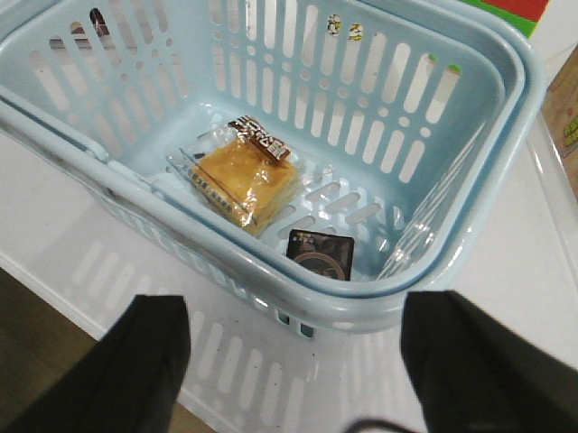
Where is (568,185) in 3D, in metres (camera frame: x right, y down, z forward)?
(0.279, -0.020, 0.444)

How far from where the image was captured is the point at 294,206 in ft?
1.38

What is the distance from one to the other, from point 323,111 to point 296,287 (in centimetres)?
24.2

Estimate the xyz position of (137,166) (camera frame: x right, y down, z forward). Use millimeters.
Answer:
(-144, -39, 433)

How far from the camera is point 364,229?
409 millimetres

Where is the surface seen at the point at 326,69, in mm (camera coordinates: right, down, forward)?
(33, -113, 370)

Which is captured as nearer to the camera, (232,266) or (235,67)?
(232,266)

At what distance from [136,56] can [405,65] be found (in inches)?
8.69

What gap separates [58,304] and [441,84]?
348 millimetres

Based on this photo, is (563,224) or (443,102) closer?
(443,102)

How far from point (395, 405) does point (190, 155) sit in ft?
0.95

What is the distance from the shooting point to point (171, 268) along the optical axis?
0.39m

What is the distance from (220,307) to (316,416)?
11.3 centimetres

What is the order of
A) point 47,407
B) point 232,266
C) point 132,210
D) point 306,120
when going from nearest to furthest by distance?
1. point 47,407
2. point 232,266
3. point 132,210
4. point 306,120

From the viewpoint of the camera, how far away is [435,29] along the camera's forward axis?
298mm

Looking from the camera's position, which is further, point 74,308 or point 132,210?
point 74,308

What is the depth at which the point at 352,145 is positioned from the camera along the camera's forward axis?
0.41 m

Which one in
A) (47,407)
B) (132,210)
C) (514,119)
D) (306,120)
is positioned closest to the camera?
(47,407)

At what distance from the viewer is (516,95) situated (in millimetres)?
253

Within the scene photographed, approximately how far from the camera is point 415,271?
191 millimetres

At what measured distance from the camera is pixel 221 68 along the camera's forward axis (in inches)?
17.18

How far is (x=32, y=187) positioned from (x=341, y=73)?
31.0cm

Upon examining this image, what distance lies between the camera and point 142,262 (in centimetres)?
39.2
